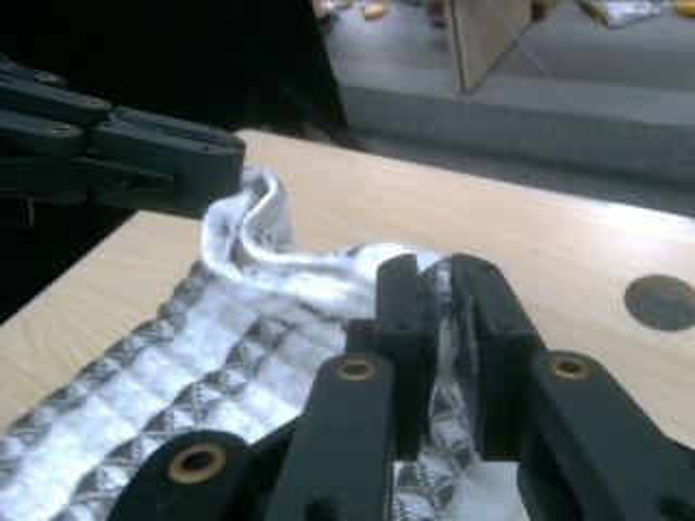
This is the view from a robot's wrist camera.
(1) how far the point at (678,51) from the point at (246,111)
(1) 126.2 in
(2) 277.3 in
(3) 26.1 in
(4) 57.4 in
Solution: (4) 57.4 in
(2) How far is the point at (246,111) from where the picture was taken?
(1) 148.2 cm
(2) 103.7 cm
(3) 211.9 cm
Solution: (1) 148.2 cm
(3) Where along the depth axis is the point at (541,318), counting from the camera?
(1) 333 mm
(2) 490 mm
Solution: (1) 333 mm
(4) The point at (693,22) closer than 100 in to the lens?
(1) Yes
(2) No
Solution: (1) Yes
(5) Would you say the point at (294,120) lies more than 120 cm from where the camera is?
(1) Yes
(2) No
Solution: (1) Yes
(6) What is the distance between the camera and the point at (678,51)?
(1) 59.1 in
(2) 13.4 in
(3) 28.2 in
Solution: (1) 59.1 in
